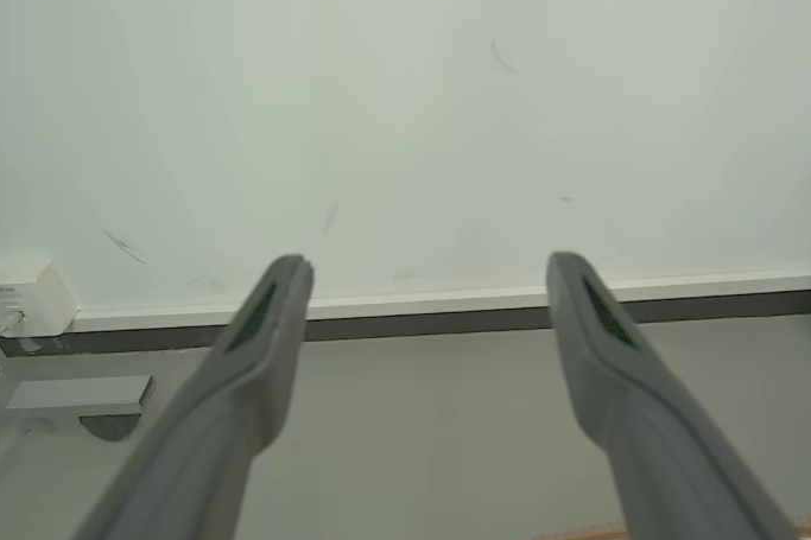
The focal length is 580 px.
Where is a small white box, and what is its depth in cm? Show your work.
Position in the image: (24, 292)
Edges: (8, 265), (45, 336)
Apparent span = sqrt((45 - 8)**2 + (336 - 265)**2) = 80 px
Physical span ~ 10.3 cm
Depth = focal length * physical span / apparent span = 580 * 10.3 / 80 = 74.7 cm
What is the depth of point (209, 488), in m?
0.07
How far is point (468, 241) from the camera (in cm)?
71.4
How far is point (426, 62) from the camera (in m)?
0.59
